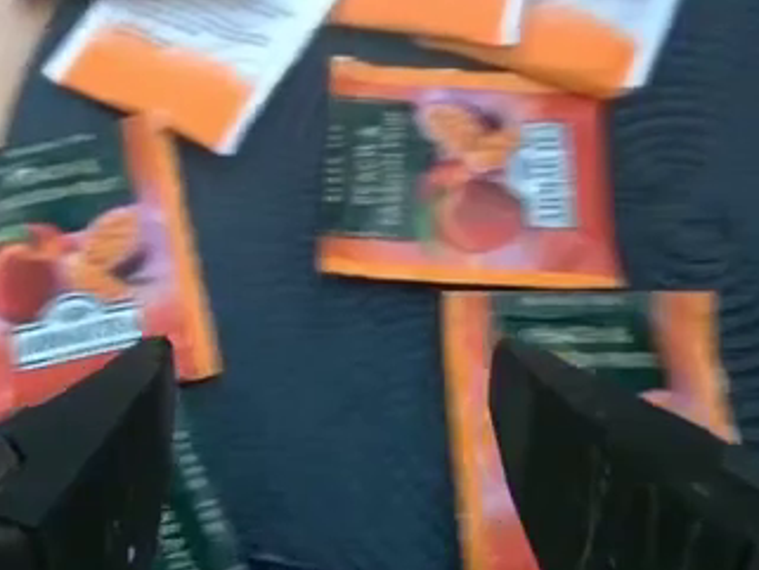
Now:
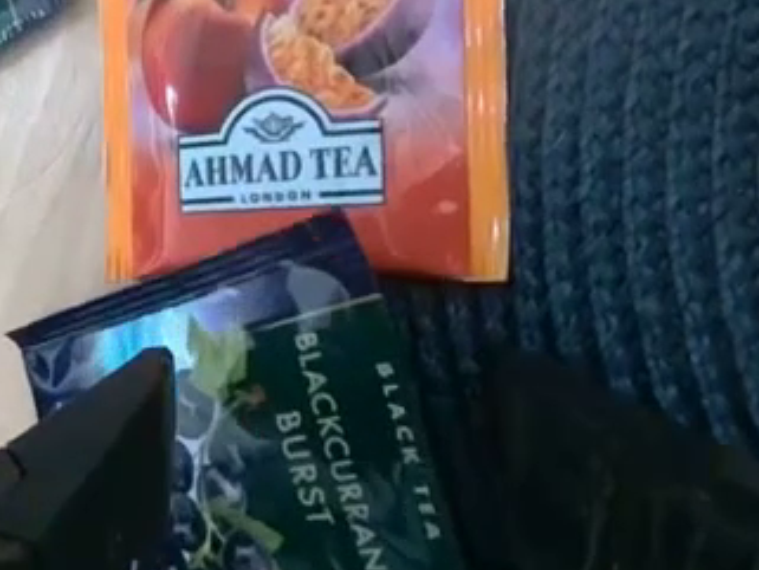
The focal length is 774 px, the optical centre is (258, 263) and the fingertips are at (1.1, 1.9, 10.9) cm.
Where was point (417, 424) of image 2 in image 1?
[203, 462]
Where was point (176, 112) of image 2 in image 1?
[8, 314]
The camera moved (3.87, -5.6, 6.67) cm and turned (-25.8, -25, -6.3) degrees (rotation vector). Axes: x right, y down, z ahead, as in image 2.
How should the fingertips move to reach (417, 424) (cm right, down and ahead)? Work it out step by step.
Same point in image 1: (203, 462)
Lens distortion: small
Corrected for the turn = (203, 462) rotated by (25.8, 25, 6.3) degrees = (555, 116)
Disparity in y = 116 - 424 = -308 px
Pixels from centre = 116 - 263 = -147 px
Depth = (focal length * move down - pixels from centre * move ahead) / disparity = (774 * (-5.6) - (-147) * 6.67) / (-308) = (-4334.4 - (-980.49)) / (-308) = -3353.91 / (-308) = 10.9 cm
Right of the camera = (x - centre x) * depth / focal length = (417 - 258) * 10.9 / 774 = 2.2 cm
Down from the camera = (y - centre y) * depth / focal length = (424 - 263) * 10.9 / 774 = 2.3 cm
Offset = (right, down, depth) - fingertips = (2.2, 2.3, 10.9) - (1.1, 1.9, 10.9) = (1.1, 0.4, 0.0) cm
Is that point where the fingertips would close? yes
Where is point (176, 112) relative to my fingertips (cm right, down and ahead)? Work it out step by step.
Same point in image 1: (8, 314)
Lens distortion: small
Corrected for the turn = (8, 314) rotated by (25.8, 25, 6.3) degrees = (370, -60)
Disparity in x = 370 - 176 = 194 px
Pixels from centre = 370 - 258 = 112 px
Depth = (focal length * move right - pixels from centre * move ahead) / disparity = (774 * 3.87 - 112 * 6.67) / 194 = (2995.38 - 747.04) / 194 = 2248.34 / 194 = 11.6 cm
Right of the camera = (x - centre x) * depth / focal length = (176 - 258) * 11.6 / 774 = -1.2 cm
Down from the camera = (y - centre y) * depth / focal length = (112 - 263) * 11.6 / 774 = -2.3 cm
Offset = (right, down, depth) - fingertips = (-1.2, -2.3, 11.6) - (1.1, 1.9, 10.9) = (-2.3, -4.2, 0.7) cm
Is that point where the fingertips would close? no
